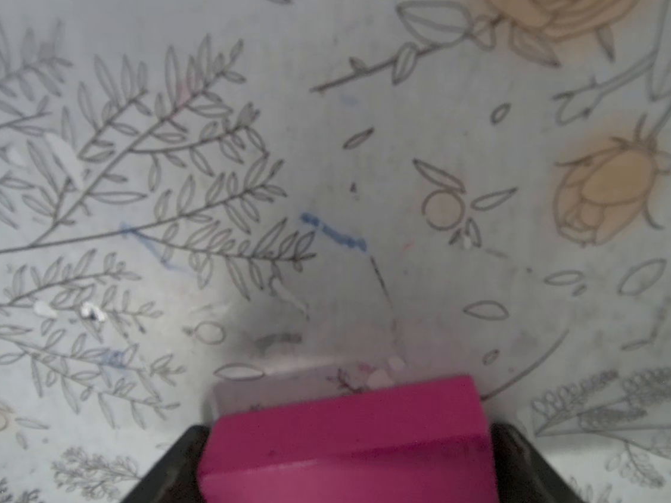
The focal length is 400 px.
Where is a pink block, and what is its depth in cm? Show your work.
Location: (369, 470)
Edge pixels: (202, 492), (492, 452)
Span in the image = sqrt((492 - 202)**2 + (492 - 452)**2) = 293 px
True span ~ 6.1 cm
Depth = focal length * true span / span in the image = 400 * 6.1 / 293 = 8.3 cm
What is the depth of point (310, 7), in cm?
6.6
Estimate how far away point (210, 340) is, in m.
0.089
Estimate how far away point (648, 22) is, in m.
0.066
